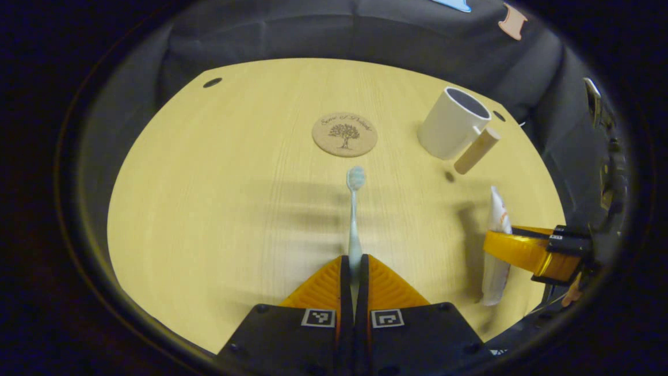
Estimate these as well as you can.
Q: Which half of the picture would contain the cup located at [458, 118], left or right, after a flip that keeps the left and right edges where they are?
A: right
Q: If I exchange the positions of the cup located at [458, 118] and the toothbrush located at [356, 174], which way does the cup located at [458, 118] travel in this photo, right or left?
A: left
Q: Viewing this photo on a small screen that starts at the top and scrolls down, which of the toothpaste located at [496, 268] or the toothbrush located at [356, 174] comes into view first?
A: the toothbrush
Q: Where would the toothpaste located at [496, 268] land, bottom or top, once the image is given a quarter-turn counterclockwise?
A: top
